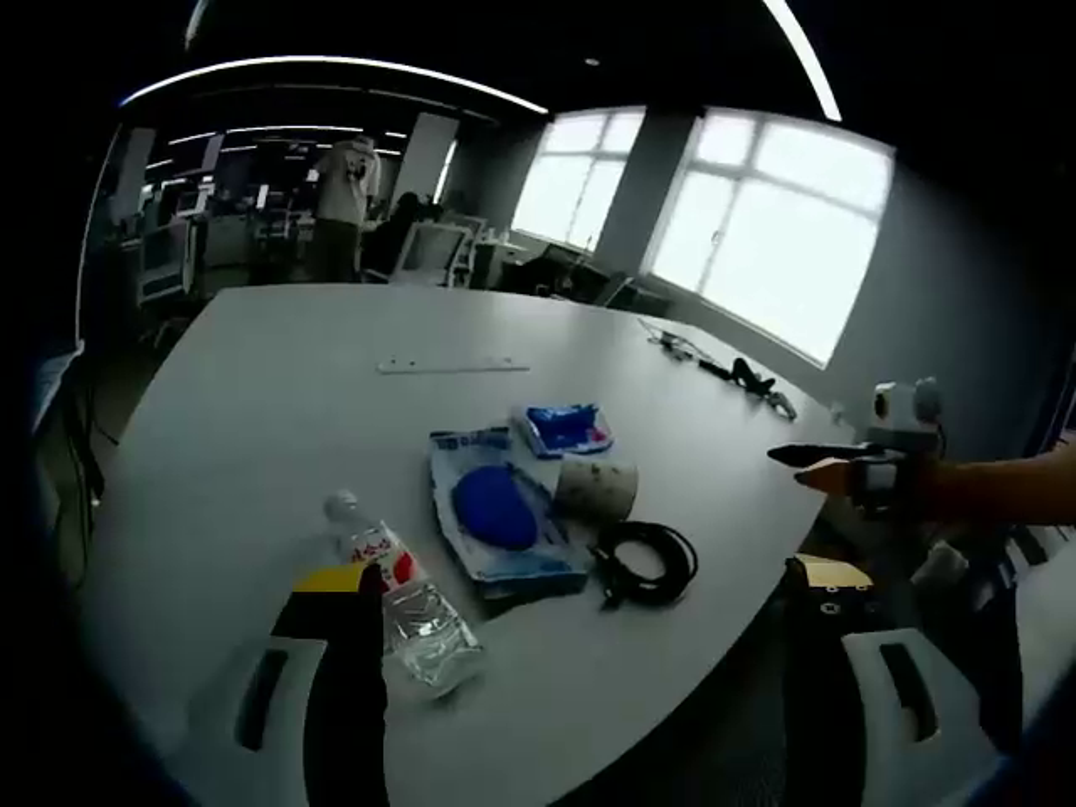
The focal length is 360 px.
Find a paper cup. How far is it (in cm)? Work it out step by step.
Position in the image: (596, 488)
Endpoints: (556, 483), (635, 495)
Size in the image = sqrt((635 - 556)**2 + (495 - 483)**2) = 80 px
Physical size ~ 8.2 cm
Distance = focal length * physical size / size in the image = 360 * 8.2 / 80 = 36.9 cm
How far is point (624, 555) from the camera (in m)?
0.348
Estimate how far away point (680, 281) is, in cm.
267.1
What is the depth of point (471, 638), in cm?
18.9
